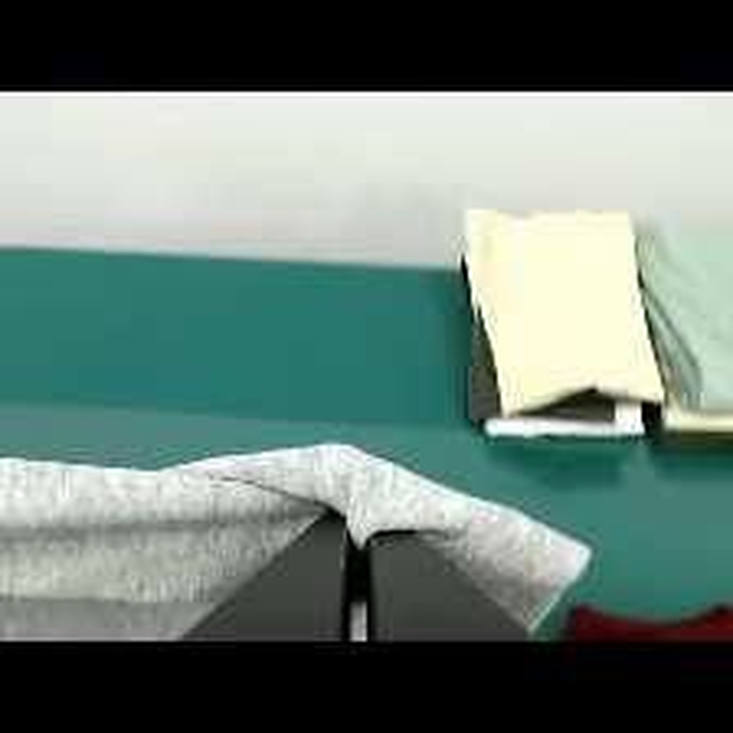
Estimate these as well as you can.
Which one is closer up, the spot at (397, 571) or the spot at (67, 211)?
spot at (397, 571)
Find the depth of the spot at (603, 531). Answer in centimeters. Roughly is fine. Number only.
55
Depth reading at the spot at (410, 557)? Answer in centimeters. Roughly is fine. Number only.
13
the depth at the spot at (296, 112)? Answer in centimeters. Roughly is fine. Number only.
71
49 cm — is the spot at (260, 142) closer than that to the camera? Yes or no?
No.
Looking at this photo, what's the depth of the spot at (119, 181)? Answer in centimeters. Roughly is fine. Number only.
77
